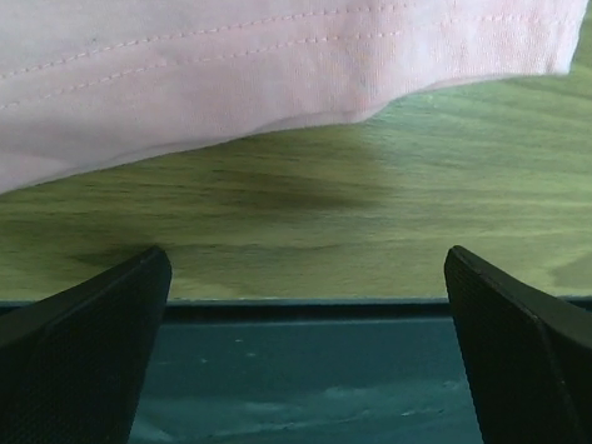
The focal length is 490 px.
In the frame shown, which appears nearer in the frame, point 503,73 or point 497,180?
point 503,73

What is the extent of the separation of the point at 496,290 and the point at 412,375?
13.2cm

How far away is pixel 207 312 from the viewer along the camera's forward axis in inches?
6.85

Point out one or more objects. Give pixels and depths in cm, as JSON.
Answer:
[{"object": "black base rail", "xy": [321, 394], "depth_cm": 21.6}]

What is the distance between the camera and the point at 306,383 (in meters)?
0.208

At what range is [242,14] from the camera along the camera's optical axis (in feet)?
0.375

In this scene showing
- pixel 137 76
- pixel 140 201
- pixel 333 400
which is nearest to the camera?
pixel 137 76

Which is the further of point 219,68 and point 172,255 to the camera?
point 172,255

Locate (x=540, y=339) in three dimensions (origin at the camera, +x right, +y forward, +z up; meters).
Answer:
(0.043, 0.084, -0.021)

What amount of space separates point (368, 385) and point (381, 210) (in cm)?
9.5

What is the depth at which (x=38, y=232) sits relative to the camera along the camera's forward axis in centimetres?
13.9

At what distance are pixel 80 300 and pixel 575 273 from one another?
0.205 metres

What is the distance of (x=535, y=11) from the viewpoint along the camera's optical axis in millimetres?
135

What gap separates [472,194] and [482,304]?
0.066m

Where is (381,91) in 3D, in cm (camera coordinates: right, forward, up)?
(2.4, 13.5, 3.7)

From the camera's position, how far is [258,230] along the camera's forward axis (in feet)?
0.516

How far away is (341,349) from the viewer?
0.201m

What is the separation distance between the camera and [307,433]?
0.754ft
